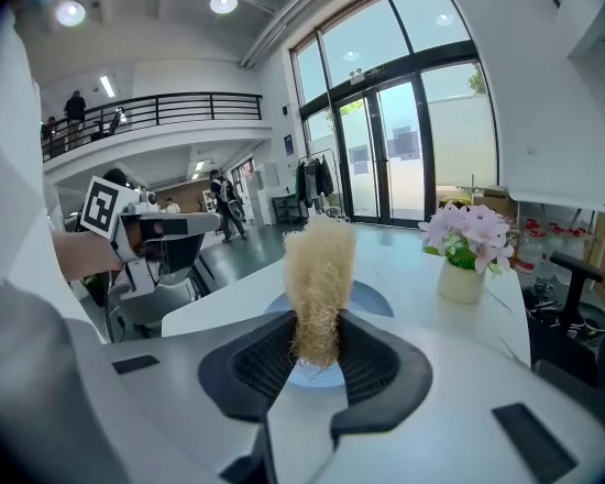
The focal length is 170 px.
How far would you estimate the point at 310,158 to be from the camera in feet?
10.713

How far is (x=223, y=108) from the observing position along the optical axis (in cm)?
319.8

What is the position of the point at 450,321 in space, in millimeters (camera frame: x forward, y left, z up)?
(227, -268, -155)

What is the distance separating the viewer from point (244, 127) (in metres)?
3.412

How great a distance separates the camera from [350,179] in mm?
3023

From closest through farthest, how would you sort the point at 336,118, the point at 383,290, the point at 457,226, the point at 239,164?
the point at 457,226 < the point at 383,290 < the point at 336,118 < the point at 239,164

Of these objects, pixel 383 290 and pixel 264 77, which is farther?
pixel 264 77

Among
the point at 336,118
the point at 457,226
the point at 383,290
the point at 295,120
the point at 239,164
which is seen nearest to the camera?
the point at 457,226

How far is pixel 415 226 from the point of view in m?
2.344

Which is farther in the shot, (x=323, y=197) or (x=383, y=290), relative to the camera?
(x=323, y=197)

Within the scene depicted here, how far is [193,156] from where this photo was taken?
13.582 feet

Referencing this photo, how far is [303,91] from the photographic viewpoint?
2.958 metres

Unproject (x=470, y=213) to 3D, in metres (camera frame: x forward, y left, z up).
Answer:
(0.209, -0.297, 0.044)

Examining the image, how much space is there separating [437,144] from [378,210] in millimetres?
1449

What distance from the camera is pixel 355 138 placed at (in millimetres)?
2576

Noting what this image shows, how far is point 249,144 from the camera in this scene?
15.492ft

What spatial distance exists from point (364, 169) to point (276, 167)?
8.024 ft

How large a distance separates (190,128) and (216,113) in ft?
2.735

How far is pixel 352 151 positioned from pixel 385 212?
1.307 metres

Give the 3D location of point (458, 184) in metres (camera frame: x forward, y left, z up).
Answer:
(1.625, -2.111, 0.756)

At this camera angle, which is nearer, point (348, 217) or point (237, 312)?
point (237, 312)

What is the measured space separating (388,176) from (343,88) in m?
1.839

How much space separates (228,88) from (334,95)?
9.370 feet
